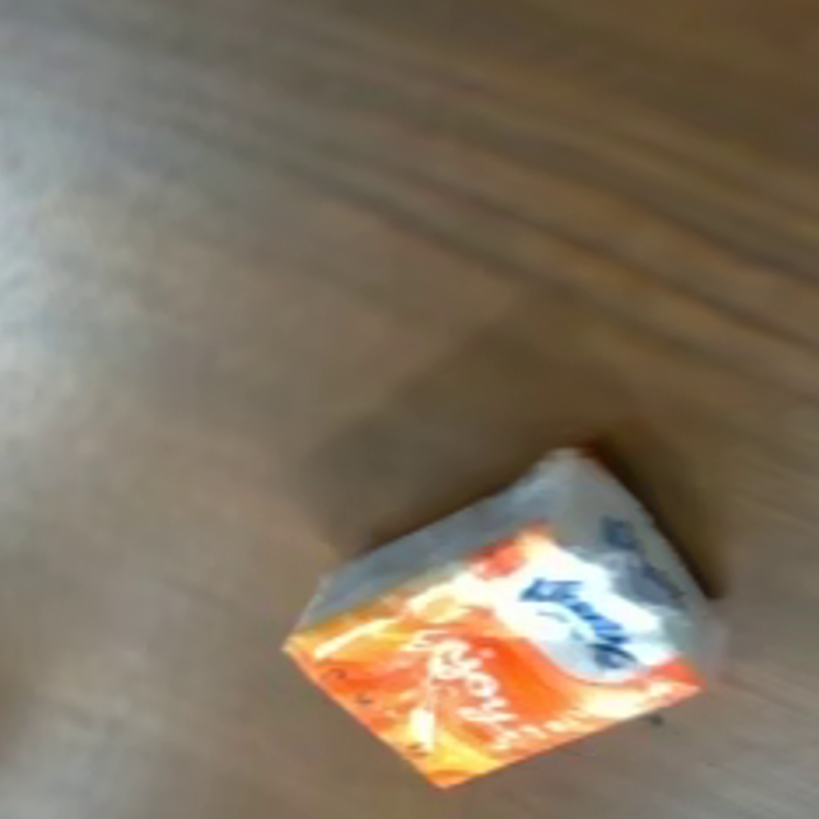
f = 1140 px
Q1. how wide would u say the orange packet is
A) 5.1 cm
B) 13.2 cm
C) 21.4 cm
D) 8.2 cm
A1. A

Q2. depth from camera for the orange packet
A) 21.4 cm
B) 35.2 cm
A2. A

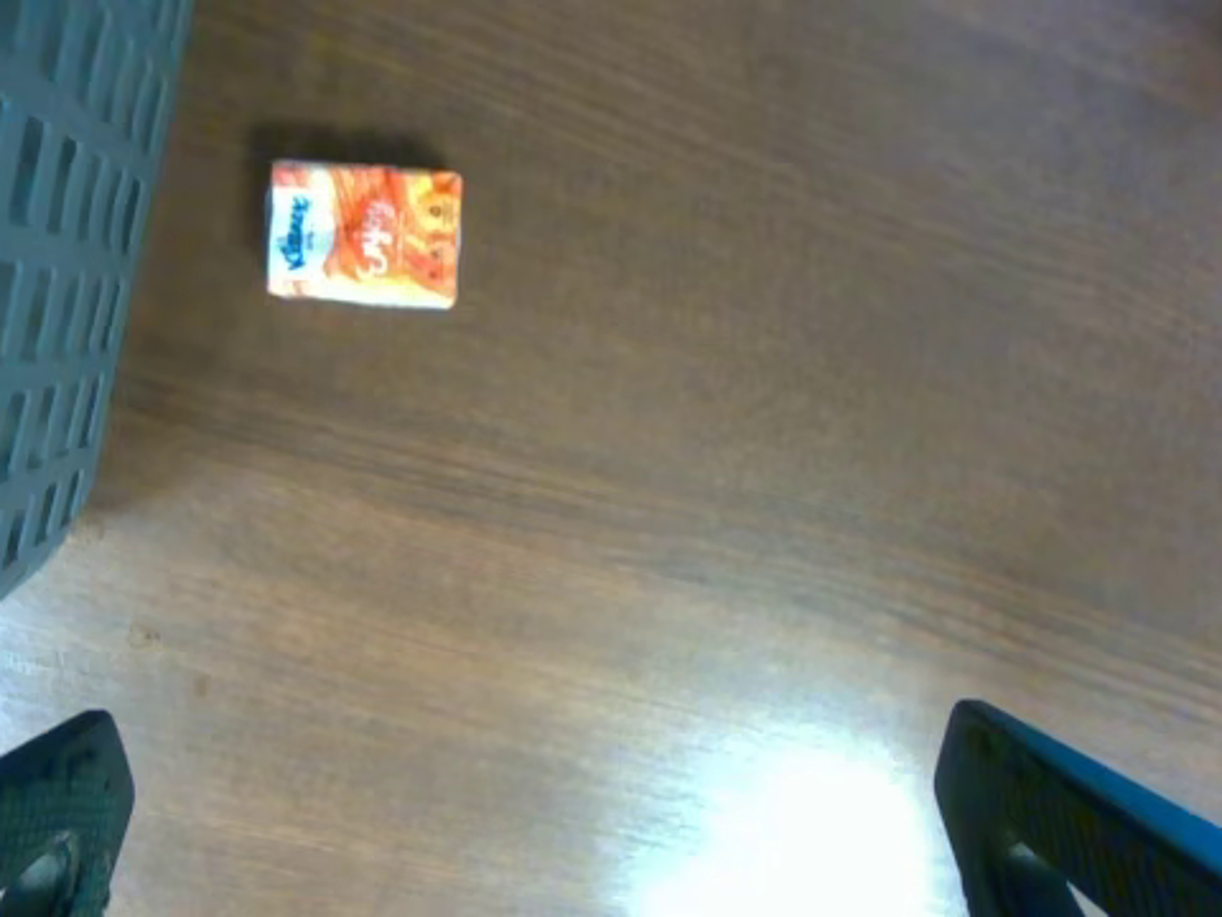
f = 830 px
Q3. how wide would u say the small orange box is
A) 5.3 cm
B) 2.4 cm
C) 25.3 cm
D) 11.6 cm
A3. A

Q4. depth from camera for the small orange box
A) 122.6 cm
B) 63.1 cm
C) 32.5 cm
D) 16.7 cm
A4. C

